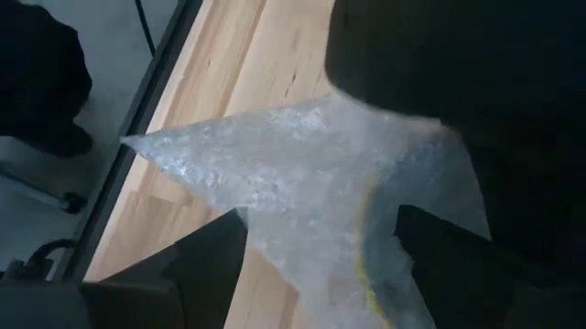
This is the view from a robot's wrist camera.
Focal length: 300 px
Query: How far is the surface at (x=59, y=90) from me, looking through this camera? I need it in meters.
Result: Close to 0.554 m.
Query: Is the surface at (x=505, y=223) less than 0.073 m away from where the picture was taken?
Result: Nope.
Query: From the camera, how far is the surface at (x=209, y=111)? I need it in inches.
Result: Approximately 9.0 in.
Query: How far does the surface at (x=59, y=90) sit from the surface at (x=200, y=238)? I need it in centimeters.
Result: The distance is about 65.5 cm.
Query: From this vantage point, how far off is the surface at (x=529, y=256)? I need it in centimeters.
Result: 9.0 cm.
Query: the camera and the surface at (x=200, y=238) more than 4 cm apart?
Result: Yep.
